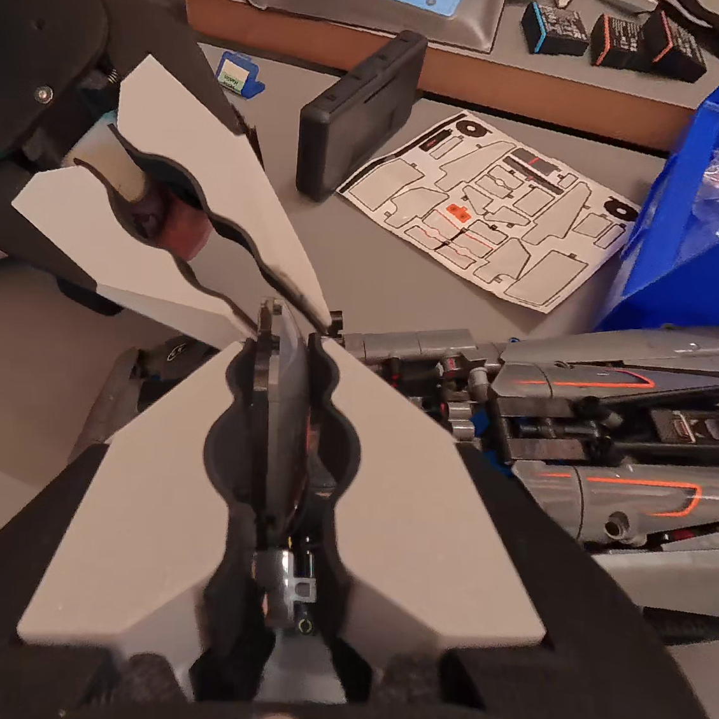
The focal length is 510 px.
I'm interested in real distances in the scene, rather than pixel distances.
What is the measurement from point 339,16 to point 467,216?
0.202 meters

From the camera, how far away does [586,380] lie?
208mm

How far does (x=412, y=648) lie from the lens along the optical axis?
65 millimetres

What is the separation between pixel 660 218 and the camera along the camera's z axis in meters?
0.302

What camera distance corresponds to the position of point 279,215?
0.161 m

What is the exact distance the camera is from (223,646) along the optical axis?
0.071 metres

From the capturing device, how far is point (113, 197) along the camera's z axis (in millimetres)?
155

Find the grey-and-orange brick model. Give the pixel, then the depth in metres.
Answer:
(612,428), 0.200 metres

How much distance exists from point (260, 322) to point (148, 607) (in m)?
0.084

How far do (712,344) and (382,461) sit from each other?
0.639ft

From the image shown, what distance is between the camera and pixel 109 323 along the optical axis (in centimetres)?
27.2

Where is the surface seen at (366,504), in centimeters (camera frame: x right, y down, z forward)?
(0.1, 2.3, 8.1)

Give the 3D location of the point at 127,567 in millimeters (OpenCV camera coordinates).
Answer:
(-32, 29, 65)

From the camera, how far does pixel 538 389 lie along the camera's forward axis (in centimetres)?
20.1
